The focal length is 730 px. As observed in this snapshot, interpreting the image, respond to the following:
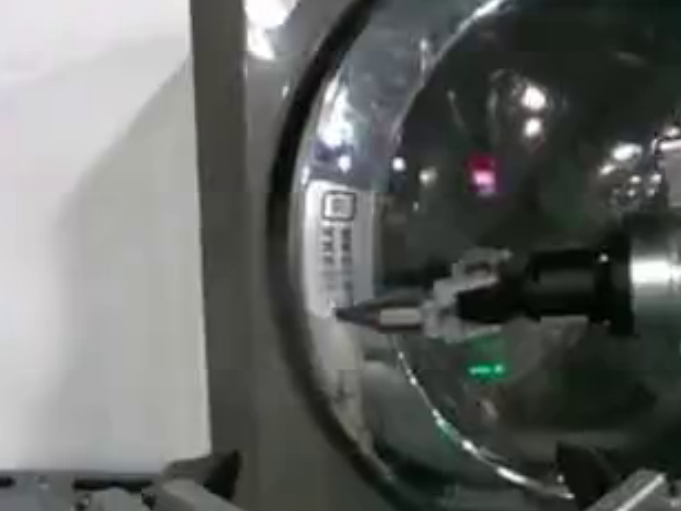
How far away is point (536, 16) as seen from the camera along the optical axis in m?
0.597

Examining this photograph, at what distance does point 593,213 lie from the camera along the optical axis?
24.81 inches

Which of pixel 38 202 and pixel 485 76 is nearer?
pixel 485 76

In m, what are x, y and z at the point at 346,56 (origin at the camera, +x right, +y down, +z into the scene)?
(0.005, -0.150, 0.560)

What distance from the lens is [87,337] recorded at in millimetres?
1315

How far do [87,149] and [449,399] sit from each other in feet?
3.146

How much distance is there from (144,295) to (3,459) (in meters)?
0.377

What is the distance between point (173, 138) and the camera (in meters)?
1.340

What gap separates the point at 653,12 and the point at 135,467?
1118 mm

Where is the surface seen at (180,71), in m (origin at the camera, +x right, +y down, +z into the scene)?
(-0.286, -0.328, 1.343)

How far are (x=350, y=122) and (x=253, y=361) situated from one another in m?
0.204

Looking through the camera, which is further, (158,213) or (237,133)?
(158,213)

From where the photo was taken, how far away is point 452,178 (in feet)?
2.009

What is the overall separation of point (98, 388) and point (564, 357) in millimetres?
942

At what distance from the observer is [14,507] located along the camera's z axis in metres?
1.114

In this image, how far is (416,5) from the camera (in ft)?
1.847

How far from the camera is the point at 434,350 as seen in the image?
589 mm

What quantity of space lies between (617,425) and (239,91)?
0.433 m

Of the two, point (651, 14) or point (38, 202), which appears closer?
point (651, 14)

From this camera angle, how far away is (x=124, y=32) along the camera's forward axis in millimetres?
1332

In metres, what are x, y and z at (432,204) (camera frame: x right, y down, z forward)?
(0.077, -0.042, 0.607)
